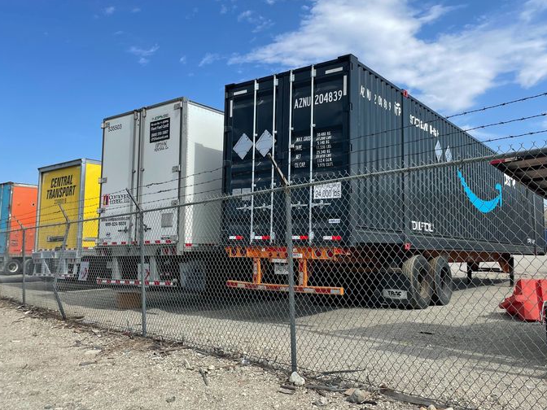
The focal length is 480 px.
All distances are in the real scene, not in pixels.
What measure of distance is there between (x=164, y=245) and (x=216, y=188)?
5.18 feet

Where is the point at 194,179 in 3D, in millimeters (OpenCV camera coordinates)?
(-1612, -525, 9695)

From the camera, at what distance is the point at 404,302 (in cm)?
865

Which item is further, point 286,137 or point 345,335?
point 286,137

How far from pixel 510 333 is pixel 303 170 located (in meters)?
4.07

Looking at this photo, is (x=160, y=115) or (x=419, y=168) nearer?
(x=419, y=168)

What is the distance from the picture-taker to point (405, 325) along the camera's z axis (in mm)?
7753

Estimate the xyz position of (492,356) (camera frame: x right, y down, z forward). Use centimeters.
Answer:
(262, 181, 574)

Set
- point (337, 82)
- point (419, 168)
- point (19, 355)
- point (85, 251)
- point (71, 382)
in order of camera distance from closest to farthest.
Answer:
point (419, 168)
point (71, 382)
point (19, 355)
point (337, 82)
point (85, 251)

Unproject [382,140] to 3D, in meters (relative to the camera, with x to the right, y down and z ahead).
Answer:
(1.99, -1.19, 8.68)

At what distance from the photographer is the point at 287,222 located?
4929 mm

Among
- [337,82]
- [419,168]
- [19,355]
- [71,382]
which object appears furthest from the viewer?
[337,82]

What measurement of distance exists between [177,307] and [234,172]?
327 cm

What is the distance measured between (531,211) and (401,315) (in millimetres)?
11298

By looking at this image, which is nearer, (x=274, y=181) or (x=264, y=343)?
(x=264, y=343)

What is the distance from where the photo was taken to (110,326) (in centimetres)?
748

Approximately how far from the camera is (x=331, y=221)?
7756mm

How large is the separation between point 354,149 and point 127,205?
541 centimetres

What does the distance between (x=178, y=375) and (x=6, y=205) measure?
61.1 ft

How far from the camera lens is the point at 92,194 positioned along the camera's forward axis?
15059mm

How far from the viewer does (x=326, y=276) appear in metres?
8.83

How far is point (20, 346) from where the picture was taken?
6544 millimetres

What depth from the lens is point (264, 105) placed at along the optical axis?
886cm
